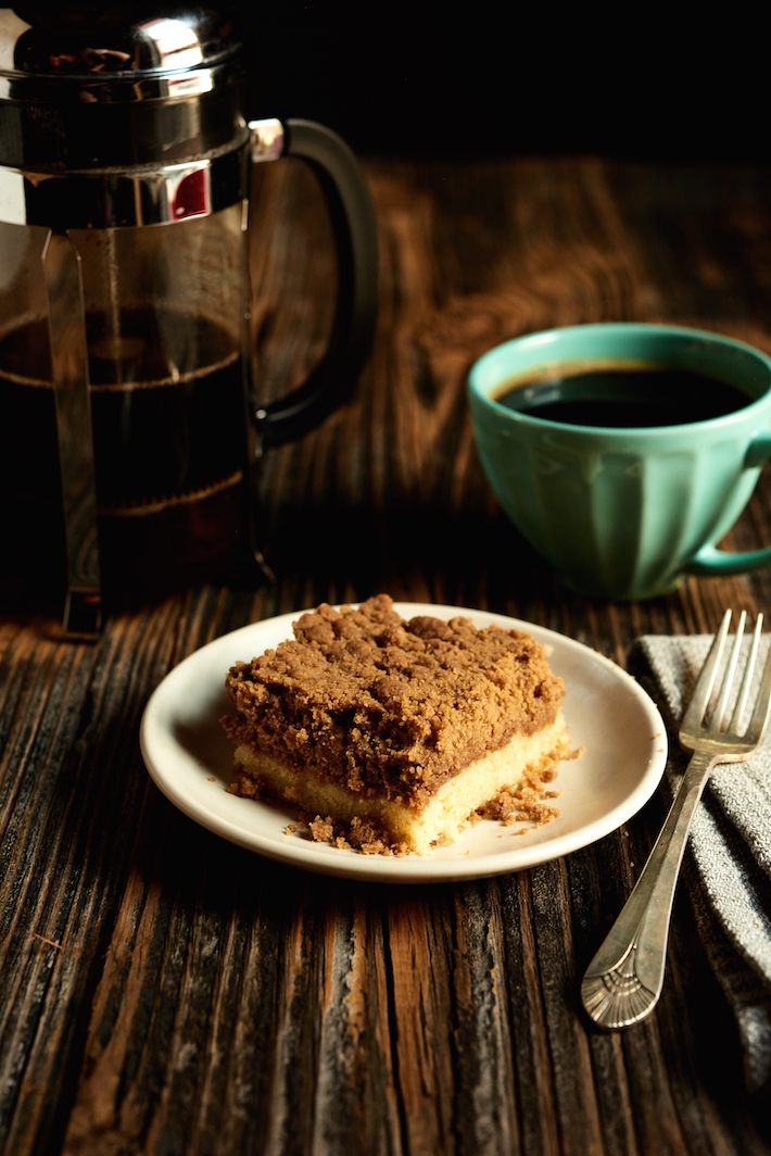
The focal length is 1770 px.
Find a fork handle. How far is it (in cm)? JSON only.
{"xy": [644, 920], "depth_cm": 48.7}
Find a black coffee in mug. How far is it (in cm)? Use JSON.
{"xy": [623, 397], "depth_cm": 69.3}
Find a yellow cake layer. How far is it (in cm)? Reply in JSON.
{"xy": [414, 818], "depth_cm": 50.5}
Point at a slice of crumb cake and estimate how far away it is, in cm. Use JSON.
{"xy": [399, 726], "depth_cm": 51.4}
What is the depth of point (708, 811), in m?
0.545
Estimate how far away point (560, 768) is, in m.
0.552
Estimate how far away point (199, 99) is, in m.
0.585
